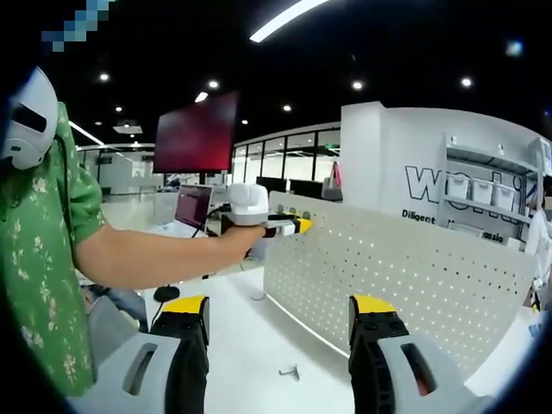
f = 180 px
The nearer to the camera, of the table near (250, 345) and the spot at (263, 302), is the table near (250, 345).
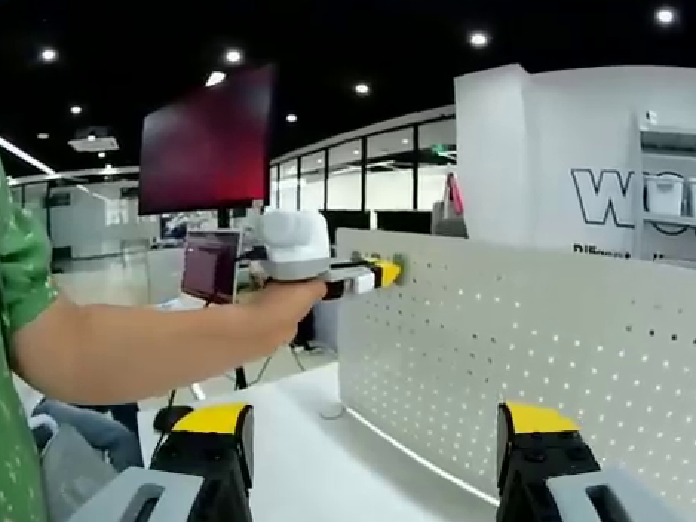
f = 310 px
The nearer to the camera, of the white table near (325, 473) and the spot at (396, 171), is the white table near (325, 473).
